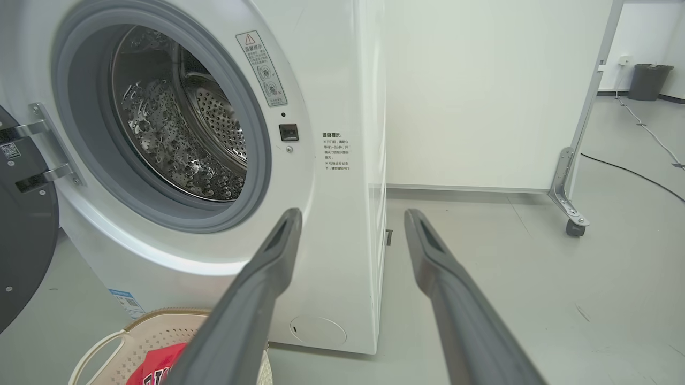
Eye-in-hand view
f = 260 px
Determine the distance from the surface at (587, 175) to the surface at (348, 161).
1.311 m
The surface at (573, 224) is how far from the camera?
0.748 m
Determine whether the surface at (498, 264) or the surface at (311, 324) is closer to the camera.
the surface at (311, 324)
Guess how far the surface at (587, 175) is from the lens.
1.085 m
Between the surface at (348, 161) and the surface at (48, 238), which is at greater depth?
the surface at (48, 238)
